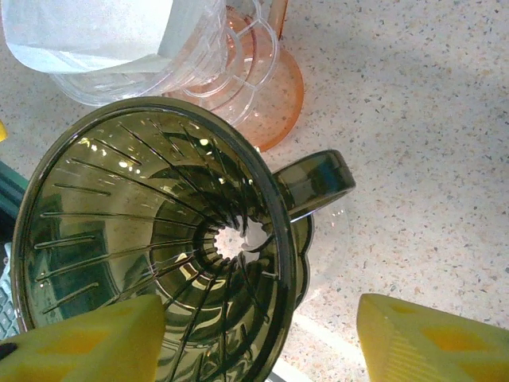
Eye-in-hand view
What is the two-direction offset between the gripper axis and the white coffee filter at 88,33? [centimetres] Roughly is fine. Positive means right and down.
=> -9, -8
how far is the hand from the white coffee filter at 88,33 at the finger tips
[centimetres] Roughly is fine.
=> 16
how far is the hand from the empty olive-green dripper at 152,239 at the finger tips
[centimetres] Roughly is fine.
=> 8
